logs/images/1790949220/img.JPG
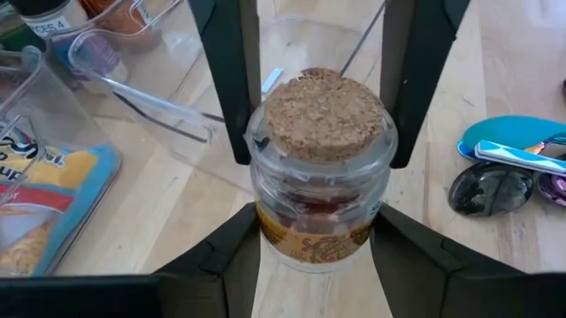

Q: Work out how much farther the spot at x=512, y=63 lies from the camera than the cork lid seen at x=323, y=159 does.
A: Subtracting the depth of the cork lid seen at x=323, y=159 from that of the spot at x=512, y=63 gives 211 mm.
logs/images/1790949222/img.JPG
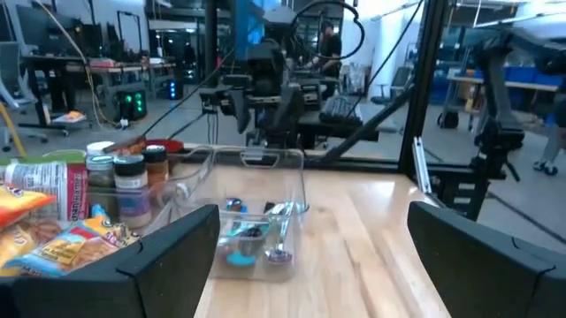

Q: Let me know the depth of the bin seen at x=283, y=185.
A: The scene depth at the bin seen at x=283, y=185 is 667 mm.
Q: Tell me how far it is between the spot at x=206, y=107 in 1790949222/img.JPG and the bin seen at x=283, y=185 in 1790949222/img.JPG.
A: The distance separating the spot at x=206, y=107 in 1790949222/img.JPG and the bin seen at x=283, y=185 in 1790949222/img.JPG is roughly 695 mm.
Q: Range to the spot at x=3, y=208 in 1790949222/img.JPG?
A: From where the picture was taken, the spot at x=3, y=208 in 1790949222/img.JPG is about 288 mm away.
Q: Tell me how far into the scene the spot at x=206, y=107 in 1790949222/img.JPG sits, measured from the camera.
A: Measured from the camera, the spot at x=206, y=107 in 1790949222/img.JPG is 1209 mm away.
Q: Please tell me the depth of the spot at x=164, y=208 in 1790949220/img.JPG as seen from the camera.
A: The camera is separated from the spot at x=164, y=208 in 1790949220/img.JPG by 233 mm.
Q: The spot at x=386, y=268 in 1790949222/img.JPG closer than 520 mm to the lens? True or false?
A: true
